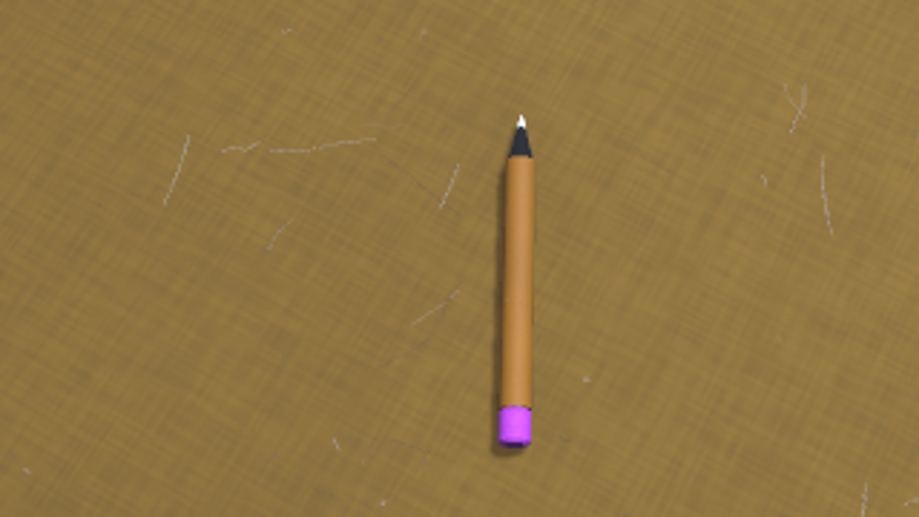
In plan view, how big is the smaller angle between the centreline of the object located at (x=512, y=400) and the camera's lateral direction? 88°
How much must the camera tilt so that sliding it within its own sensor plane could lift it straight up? 69°
